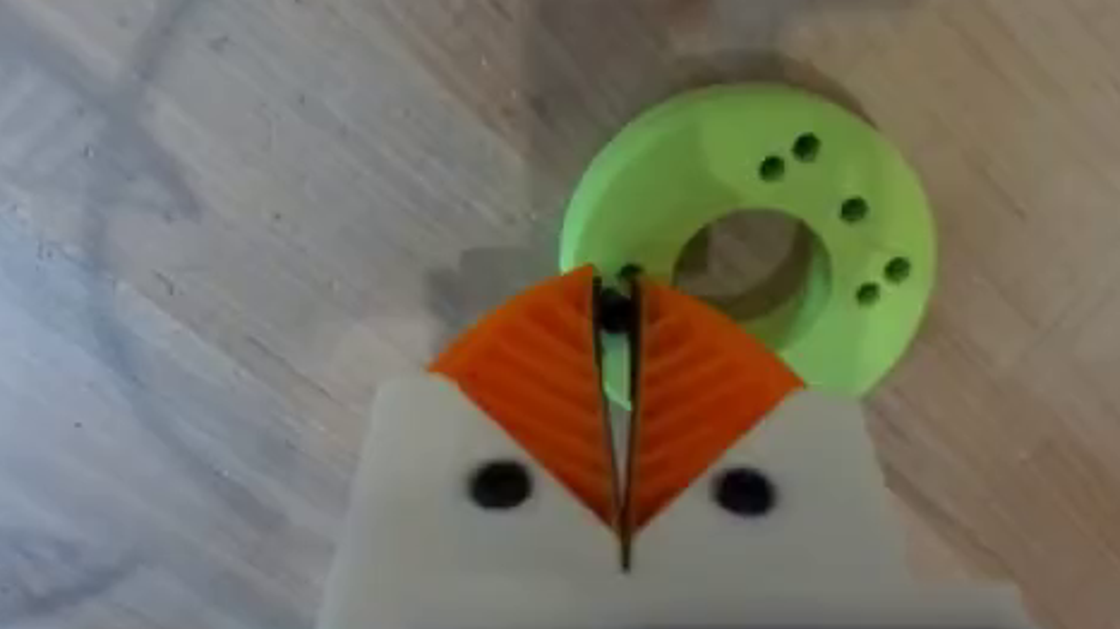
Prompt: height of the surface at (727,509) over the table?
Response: Roughly 12.0 centimeters

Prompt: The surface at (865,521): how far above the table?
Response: Roughly 12.6 centimeters

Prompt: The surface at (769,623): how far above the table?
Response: Roughly 14.2 centimeters

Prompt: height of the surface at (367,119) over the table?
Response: Roughly 0.0 centimeters

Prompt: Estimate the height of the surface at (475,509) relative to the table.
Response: Roughly 11.5 centimeters

